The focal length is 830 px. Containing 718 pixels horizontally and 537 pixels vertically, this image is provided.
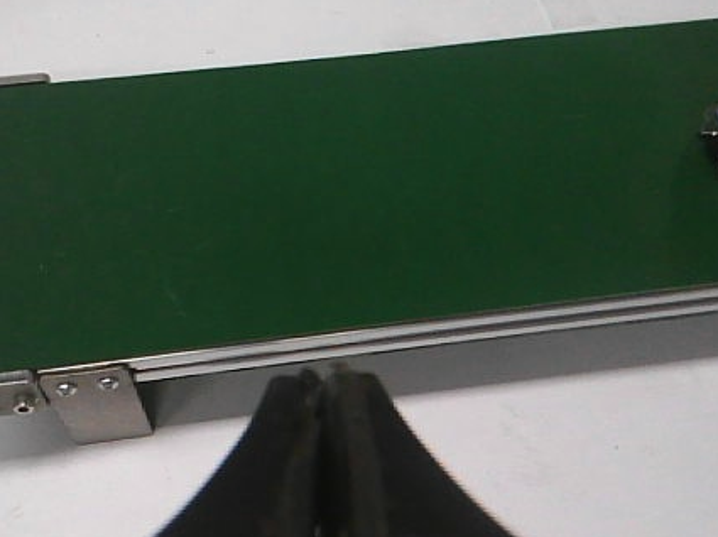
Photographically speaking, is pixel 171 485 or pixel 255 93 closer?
pixel 171 485

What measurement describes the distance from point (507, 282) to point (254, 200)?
11.2 cm

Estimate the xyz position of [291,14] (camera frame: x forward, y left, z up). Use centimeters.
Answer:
(51.5, 4.2, 16.0)

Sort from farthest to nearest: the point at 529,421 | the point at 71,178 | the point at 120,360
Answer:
the point at 529,421 > the point at 71,178 > the point at 120,360

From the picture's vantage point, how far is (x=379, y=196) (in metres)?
0.356

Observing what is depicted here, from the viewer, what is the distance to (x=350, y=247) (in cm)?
34.2

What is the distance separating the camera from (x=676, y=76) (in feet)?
1.309

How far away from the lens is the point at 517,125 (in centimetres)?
38.1

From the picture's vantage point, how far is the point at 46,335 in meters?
0.315

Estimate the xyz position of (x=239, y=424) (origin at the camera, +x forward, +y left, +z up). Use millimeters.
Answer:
(375, 54, -71)

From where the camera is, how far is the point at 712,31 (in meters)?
0.416

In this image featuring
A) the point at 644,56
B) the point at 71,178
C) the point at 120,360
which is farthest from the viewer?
the point at 644,56

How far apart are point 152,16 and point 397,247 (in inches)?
10.45

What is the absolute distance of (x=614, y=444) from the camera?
1.235 ft

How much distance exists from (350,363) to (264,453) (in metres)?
0.292

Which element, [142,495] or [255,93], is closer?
[142,495]

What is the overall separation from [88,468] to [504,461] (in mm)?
181

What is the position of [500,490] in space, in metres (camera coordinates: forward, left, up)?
(0.363, -0.061, -0.095)

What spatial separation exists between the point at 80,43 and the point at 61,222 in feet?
0.642

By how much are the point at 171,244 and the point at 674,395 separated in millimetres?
237

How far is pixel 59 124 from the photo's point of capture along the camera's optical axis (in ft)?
1.217

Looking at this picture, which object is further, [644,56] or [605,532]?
[644,56]

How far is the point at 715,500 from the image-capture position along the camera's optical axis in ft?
1.197
